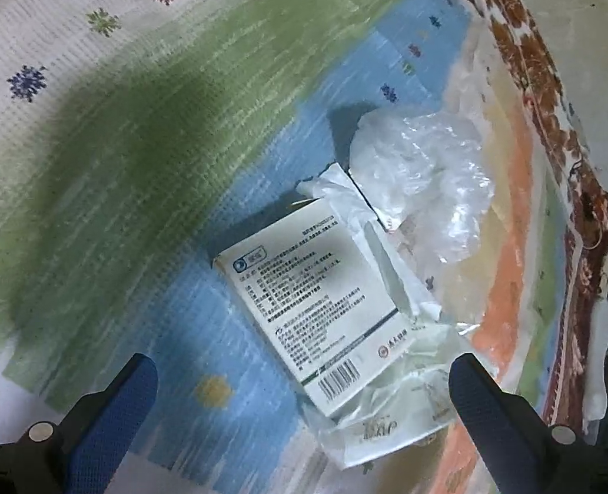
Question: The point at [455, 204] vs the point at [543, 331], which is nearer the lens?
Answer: point at [455, 204]

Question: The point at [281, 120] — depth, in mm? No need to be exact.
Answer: 232

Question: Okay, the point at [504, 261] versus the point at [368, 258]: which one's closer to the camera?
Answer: point at [368, 258]

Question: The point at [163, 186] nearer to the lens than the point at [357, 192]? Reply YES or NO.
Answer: YES

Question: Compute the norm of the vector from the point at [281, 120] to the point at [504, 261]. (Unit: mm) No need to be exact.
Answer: 366

